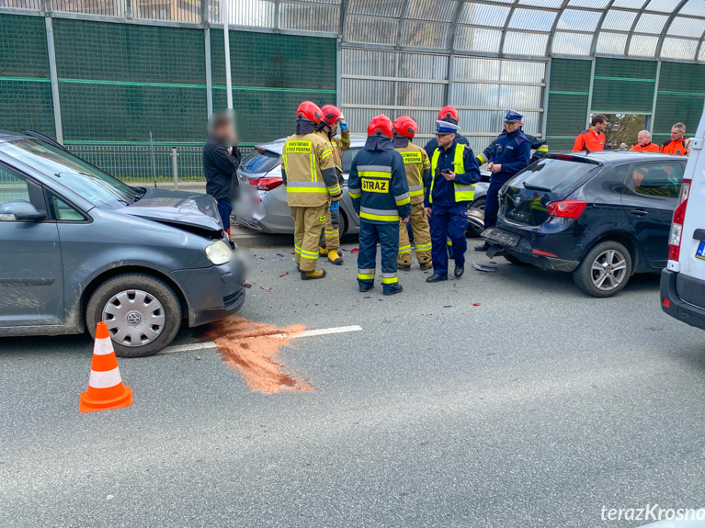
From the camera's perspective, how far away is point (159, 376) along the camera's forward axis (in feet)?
14.3

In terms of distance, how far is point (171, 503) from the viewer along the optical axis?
9.53 feet

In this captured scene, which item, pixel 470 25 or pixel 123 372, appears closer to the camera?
pixel 123 372

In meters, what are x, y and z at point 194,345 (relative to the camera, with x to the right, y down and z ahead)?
(-1.34, 0.69, 4.98)

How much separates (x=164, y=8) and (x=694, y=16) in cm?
1587

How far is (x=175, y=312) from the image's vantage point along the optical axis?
15.2 feet

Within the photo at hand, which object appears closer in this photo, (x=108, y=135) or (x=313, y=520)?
(x=313, y=520)

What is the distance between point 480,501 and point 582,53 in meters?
18.0

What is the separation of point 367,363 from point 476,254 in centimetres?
459

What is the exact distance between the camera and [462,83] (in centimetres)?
1683

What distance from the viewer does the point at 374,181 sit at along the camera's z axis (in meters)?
6.41

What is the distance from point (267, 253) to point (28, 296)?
177 inches

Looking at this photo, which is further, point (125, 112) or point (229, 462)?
point (125, 112)

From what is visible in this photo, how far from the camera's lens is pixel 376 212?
256 inches

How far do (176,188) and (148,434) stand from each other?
31.1 ft

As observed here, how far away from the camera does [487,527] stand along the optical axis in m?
2.78

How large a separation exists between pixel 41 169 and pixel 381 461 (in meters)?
3.42

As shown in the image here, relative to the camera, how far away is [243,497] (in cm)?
297

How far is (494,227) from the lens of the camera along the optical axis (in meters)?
7.43

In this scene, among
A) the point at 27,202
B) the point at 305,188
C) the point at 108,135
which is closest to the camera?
the point at 27,202

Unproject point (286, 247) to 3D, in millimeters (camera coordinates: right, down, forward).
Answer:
(-1039, -259, 9228)

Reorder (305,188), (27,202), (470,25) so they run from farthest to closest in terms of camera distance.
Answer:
(470,25) > (305,188) > (27,202)

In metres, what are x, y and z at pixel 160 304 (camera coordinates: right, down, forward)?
(-1.51, 0.32, 4.61)
